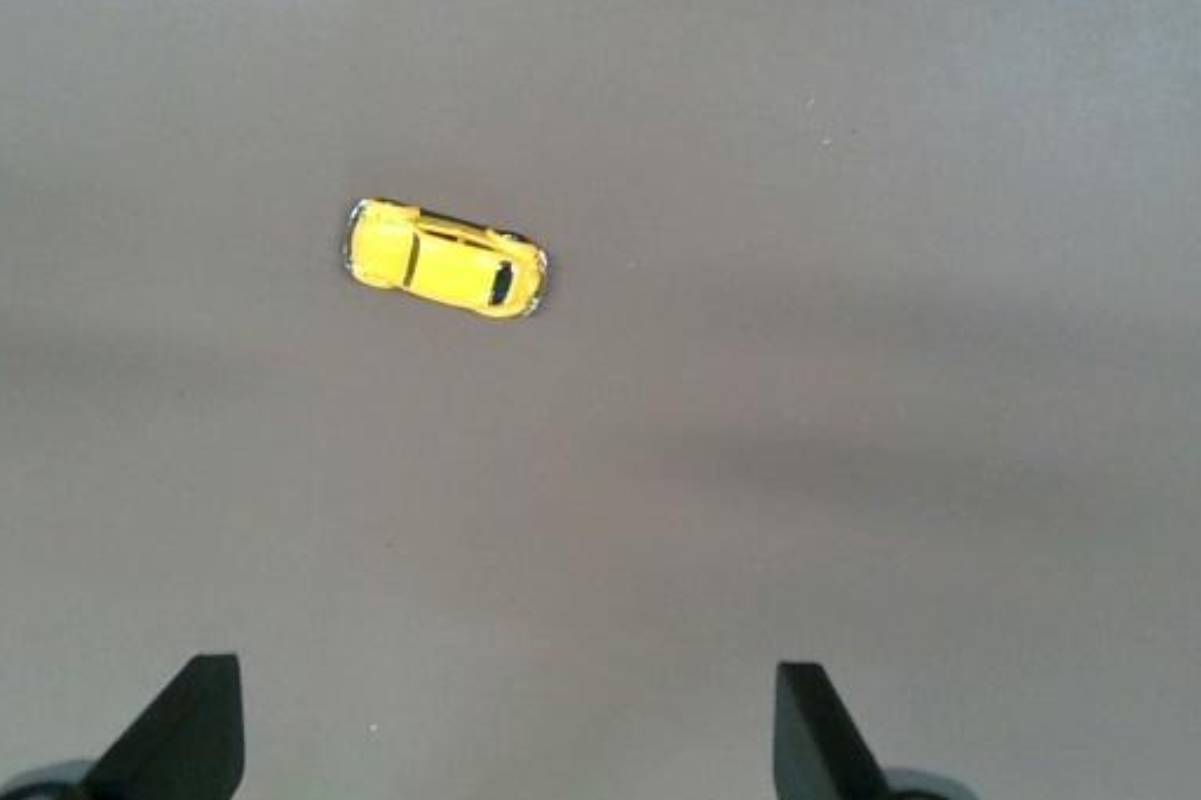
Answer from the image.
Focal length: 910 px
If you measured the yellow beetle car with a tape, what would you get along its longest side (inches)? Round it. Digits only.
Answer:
4
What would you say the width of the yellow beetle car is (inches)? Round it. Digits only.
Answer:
2
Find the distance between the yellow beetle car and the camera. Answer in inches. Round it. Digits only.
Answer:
19
